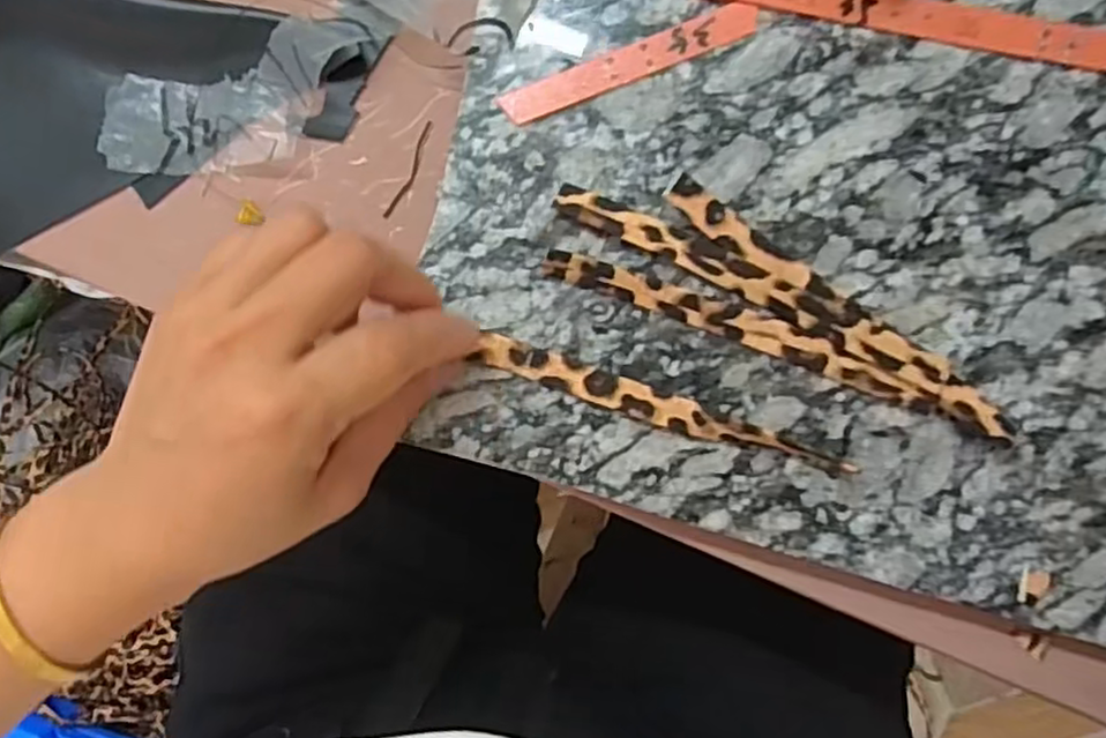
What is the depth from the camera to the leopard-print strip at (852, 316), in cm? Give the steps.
Edges: (673, 185), (1012, 438)
True size parallel to the image plane ≈ 13.4 cm
Size in the image = √((1012 − 673)² + (438 − 185)²) = 423 px
Focal length ≈ 790 px
Depth = focal length × true size / size in the image = 790 × 13.4 / 423 = 25.0 cm
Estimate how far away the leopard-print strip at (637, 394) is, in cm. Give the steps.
Edges: (479, 346), (844, 473)
True size parallel to the image plane ≈ 12.8 cm
Size in the image = √((844 − 479)² + (473 − 346)²) = 386 px
Depth = focal length × true size / size in the image = 790 × 12.8 / 386 = 26.2 cm
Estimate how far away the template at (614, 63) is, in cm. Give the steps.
Edges: (504, 115), (757, 13)
True size parallel to the image plane ≈ 9.0 cm
Size in the image = √((757 − 504)² + (115 − 13)²) = 273 px
Depth = focal length × true size / size in the image = 790 × 9.0 / 273 = 26.0 cm
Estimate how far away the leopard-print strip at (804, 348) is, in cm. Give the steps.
Edges: (549, 251), (1000, 416)
True size parallel to the image plane ≈ 15.5 cm
Size in the image = √((1000 − 549)² + (416 − 251)²) = 480 px
Depth = focal length × true size / size in the image = 790 × 15.5 / 480 = 25.5 cm
